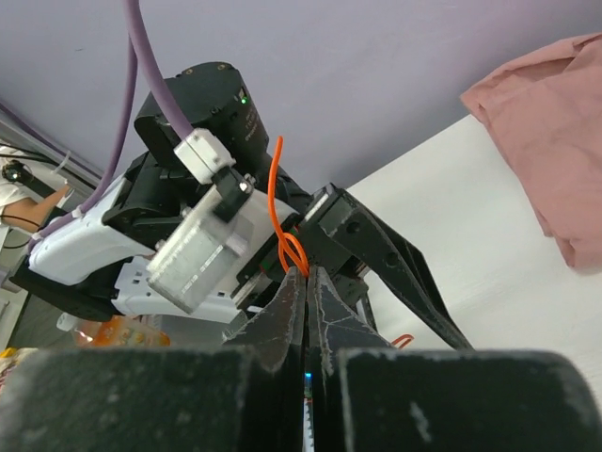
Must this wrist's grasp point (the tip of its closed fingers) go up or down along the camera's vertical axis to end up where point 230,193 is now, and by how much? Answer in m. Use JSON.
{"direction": "up", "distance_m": 0.031}

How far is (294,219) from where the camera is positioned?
8.75 inches

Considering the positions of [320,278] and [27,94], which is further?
[27,94]

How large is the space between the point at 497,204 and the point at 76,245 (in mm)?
503

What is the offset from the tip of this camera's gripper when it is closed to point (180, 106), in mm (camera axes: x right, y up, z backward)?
(-69, 84, -79)

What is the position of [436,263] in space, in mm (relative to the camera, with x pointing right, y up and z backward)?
(187, -51, -554)

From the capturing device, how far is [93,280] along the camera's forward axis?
47.2cm

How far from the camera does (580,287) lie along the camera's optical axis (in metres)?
0.429

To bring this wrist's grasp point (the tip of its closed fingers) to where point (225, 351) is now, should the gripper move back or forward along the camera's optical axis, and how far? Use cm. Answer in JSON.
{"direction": "back", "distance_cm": 11.5}

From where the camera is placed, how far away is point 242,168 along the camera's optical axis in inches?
9.86

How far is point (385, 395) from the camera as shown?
3.1cm

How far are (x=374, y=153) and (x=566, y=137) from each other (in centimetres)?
31.7

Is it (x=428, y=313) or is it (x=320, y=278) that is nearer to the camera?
(x=320, y=278)

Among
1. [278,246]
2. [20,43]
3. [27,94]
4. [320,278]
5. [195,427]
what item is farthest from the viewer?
[27,94]

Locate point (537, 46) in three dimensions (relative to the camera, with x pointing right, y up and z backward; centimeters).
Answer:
(37.3, 28.3, -62.7)

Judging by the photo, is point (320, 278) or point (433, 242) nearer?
point (320, 278)

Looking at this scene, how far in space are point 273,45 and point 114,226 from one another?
0.388m

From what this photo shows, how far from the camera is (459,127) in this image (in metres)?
0.655

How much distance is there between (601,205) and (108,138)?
0.689m

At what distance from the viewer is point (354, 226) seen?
207 mm

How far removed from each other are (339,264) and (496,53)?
0.568 m

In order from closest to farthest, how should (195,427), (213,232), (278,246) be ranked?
(195,427) → (213,232) → (278,246)

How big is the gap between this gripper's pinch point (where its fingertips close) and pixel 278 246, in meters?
0.067

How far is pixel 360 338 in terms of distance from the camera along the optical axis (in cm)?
8.1

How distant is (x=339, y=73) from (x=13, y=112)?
0.492 m

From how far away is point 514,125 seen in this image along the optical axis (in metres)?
0.549

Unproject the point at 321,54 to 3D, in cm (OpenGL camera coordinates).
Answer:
(3.1, 25.6, -60.6)
